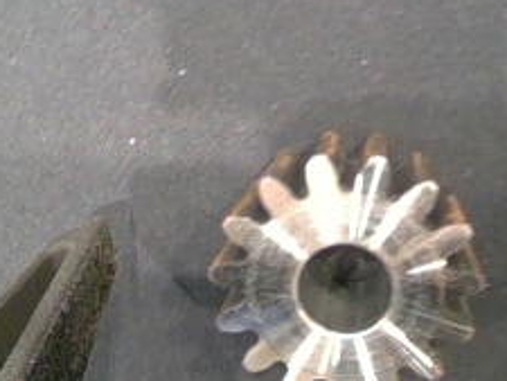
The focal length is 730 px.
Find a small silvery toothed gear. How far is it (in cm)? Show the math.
Pixel: (350, 273)
Edges: (272, 367), (432, 181)
Apparent size = sqrt((432 - 272)^2 + (367 - 181)^2) = 245 px
True size: about 3.9 cm
Depth = focal length * true size / apparent size = 730 * 3.9 / 245 = 11.6 cm
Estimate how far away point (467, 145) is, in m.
0.130
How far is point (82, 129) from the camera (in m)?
0.133
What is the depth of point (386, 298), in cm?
11.2
